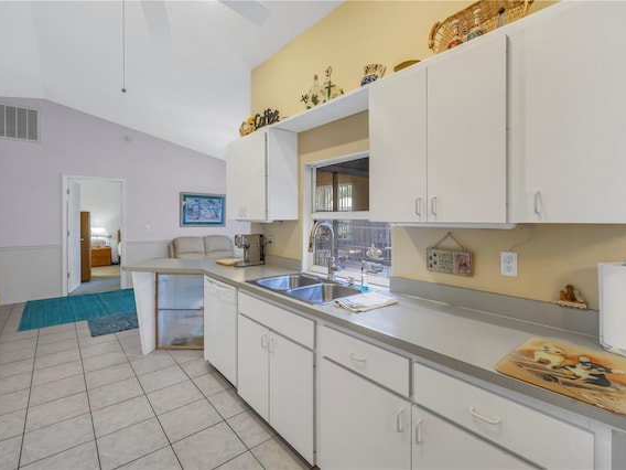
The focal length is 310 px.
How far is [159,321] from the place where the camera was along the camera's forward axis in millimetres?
3277

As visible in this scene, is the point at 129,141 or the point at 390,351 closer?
the point at 390,351

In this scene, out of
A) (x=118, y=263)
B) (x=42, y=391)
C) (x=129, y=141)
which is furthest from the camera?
(x=118, y=263)

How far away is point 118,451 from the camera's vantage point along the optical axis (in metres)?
1.85

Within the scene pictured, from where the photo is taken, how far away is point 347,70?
91.1 inches

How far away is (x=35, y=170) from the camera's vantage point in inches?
198

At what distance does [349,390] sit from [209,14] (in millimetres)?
2917

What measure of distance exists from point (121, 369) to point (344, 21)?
3464 millimetres

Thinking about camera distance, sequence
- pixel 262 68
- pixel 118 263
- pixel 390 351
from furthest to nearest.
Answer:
pixel 118 263 → pixel 262 68 → pixel 390 351

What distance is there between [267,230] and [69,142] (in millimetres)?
4511

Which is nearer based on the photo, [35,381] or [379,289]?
[379,289]

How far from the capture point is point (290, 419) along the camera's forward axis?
177 centimetres

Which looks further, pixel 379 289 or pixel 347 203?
pixel 347 203

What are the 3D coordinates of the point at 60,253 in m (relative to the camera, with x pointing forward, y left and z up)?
(5.32, 4.29, -0.31)

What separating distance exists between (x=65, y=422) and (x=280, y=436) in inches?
57.9

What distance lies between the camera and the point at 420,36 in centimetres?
183

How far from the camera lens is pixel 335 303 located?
1652mm

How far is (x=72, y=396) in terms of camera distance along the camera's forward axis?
241 cm

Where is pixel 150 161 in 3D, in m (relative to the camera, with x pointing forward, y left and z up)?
(6.21, 3.22, 1.45)

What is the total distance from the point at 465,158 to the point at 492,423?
961 mm

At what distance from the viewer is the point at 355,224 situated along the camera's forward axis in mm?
2471

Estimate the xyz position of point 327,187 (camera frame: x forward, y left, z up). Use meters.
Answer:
(2.68, -0.13, 0.41)

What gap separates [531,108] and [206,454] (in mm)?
2340
